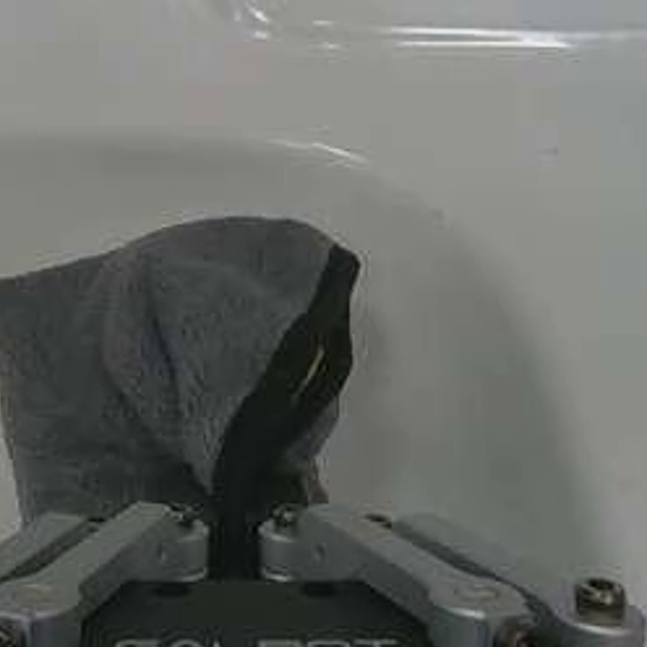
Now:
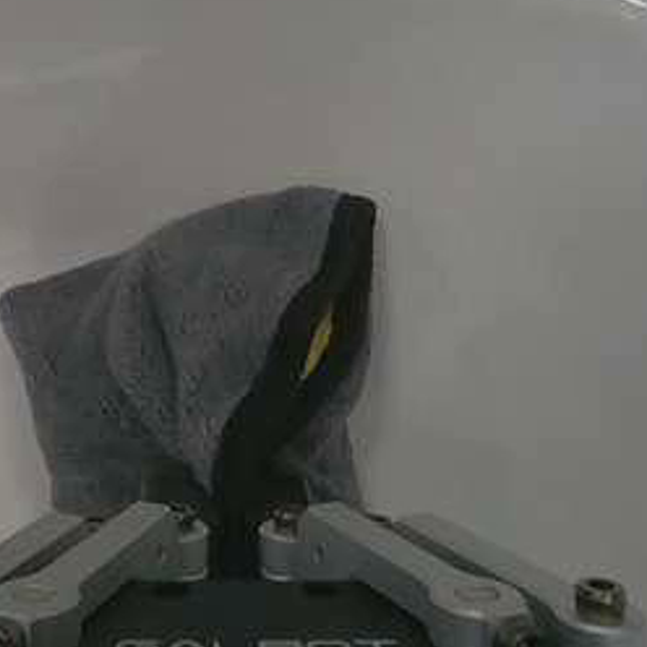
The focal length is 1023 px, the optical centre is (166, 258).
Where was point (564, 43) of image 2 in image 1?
[318, 197]
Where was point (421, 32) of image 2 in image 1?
[214, 189]
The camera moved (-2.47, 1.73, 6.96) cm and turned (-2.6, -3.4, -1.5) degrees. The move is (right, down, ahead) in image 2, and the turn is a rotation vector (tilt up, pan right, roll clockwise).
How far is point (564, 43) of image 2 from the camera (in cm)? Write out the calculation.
In image 1: (318, 197)
Lens distortion: small
Without the rotation = (318, 197) rotated by (2.6, 3.4, 1.5) degrees = (384, 154)
Disparity in x = 384 − 564 = -180 px
Pixels from centre = 384 − 166 = 218 px
Depth = (focal length × move right − pixels from centre × move ahead) ÷ disparity = (1023 × (-2.47) − 218 × 6.96) ÷ (-180) = (-2526.81 − 1517.28) ÷ (-180) = -4044.09 ÷ (-180) = 22.5 cm
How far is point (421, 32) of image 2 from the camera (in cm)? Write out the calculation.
In image 1: (214, 189)
Lens distortion: small
Without the rotation = (214, 189) rotated by (2.6, 3.4, 1.5) degrees = (278, 144)
Disparity in x = 278 − 421 = -143 px
Pixels from centre = 278 − 166 = 112 px
Depth = (focal length × move right − pixels from centre × move ahead) ÷ disparity = (1023 × (-2.47) − 112 × 6.96) ÷ (-143) = (-2526.81 − 779.52) ÷ (-143) = -3306.33 ÷ (-143) = 23.1 cm
